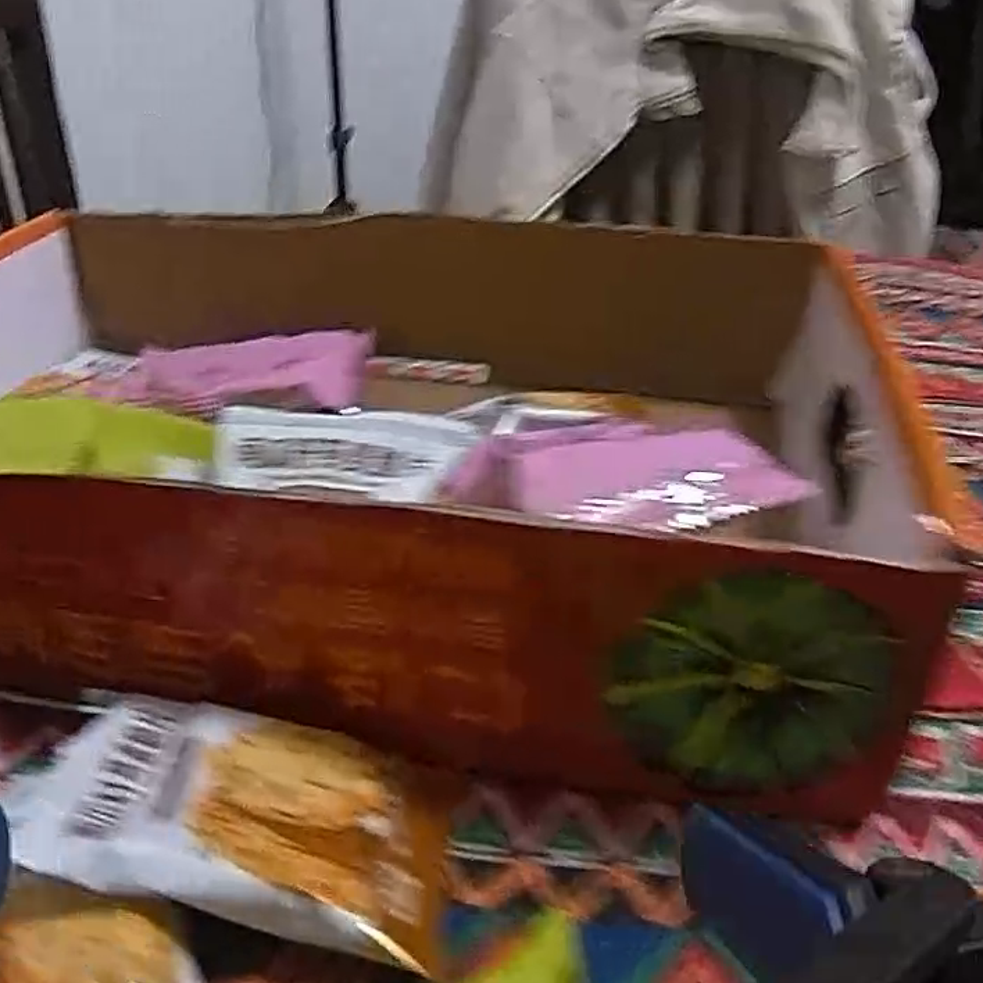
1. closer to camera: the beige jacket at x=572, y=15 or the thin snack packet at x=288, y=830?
The thin snack packet.
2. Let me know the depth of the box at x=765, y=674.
It's roughly 18.8 centimetres from the lens.
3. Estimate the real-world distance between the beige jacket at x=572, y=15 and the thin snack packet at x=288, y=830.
Approximately 107.2 centimetres.
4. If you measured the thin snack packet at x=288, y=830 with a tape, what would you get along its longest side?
close to 8.1 centimetres
